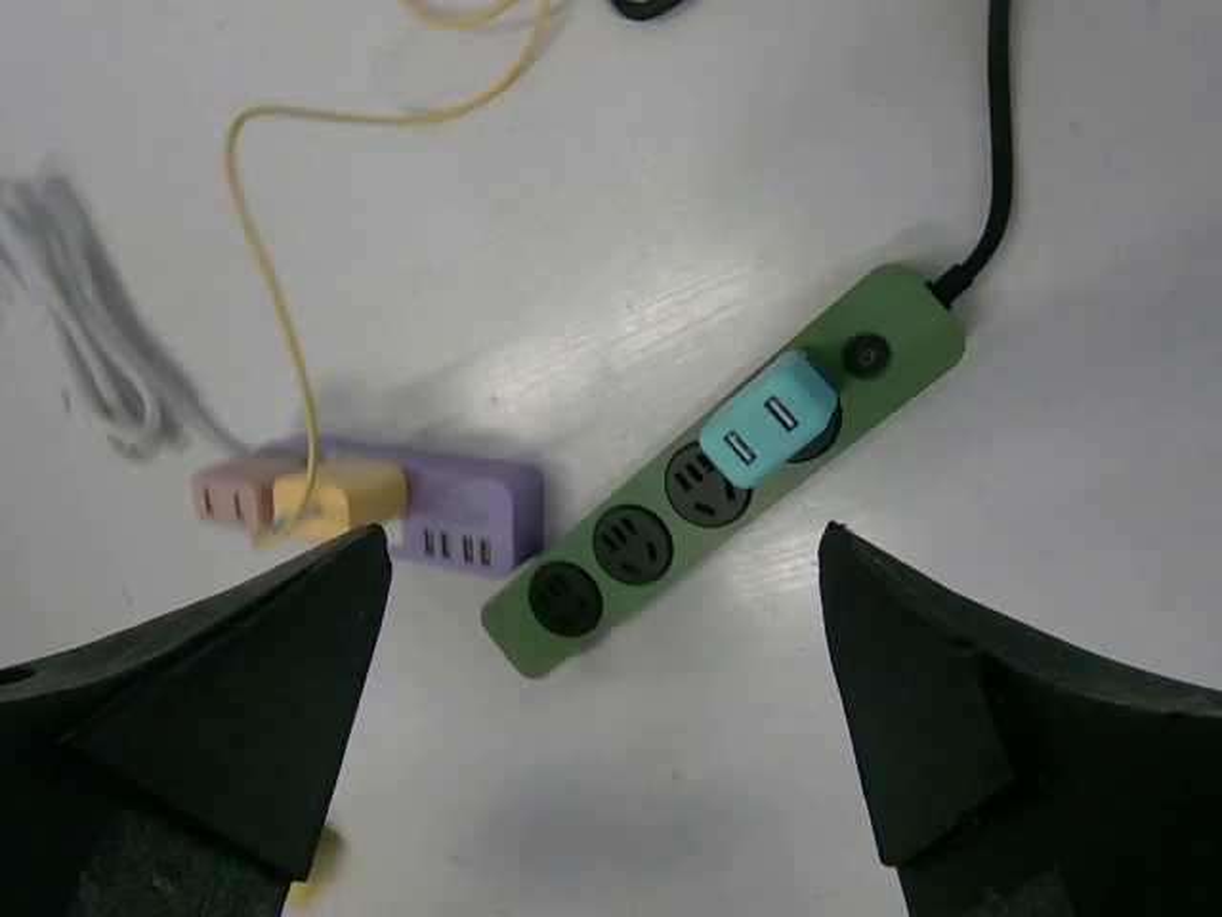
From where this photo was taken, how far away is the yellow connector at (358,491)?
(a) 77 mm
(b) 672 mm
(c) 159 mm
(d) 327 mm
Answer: d
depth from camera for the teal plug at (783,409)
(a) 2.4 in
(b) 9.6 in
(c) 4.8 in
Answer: b
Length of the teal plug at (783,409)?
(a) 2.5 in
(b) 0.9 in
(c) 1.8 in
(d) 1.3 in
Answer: c
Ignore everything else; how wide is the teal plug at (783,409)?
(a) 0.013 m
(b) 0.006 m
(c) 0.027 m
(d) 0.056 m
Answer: c
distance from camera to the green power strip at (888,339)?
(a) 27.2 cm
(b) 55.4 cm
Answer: a
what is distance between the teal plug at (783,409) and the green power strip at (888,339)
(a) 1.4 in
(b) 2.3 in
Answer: b
